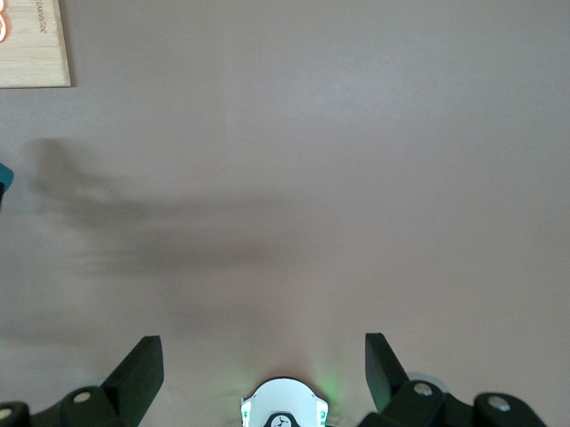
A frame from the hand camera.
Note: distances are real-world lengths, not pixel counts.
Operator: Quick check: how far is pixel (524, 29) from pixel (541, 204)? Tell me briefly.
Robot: approx 31 cm
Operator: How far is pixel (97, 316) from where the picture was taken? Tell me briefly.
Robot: The depth is 72 cm.
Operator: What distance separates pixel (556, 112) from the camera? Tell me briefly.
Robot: Around 60 cm.
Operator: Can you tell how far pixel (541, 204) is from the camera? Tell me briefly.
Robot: Somewhere near 64 cm.
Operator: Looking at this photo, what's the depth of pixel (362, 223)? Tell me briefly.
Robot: Around 66 cm.
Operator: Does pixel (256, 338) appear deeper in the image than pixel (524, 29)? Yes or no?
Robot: Yes
